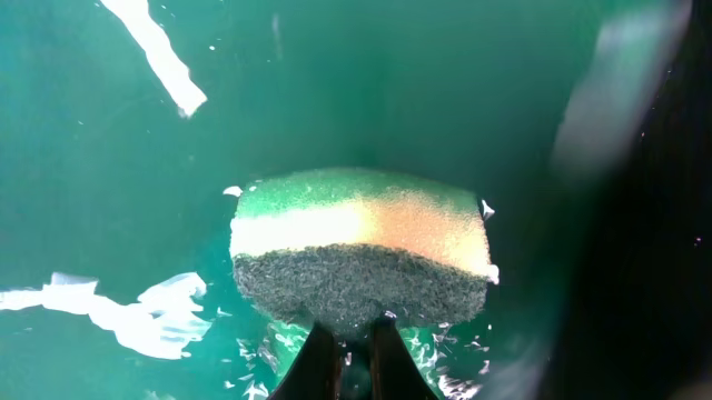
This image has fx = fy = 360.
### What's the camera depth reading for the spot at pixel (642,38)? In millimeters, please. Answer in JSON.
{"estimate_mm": 85}

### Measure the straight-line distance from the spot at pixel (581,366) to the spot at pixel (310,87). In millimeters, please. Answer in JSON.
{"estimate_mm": 103}

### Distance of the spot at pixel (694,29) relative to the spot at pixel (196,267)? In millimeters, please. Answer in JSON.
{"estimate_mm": 129}

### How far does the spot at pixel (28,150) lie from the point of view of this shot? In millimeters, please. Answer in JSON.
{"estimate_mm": 80}

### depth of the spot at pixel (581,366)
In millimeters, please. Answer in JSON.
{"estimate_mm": 99}

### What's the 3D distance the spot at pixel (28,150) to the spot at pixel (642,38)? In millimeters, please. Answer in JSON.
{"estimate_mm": 144}

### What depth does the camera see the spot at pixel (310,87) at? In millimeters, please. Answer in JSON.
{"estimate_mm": 82}

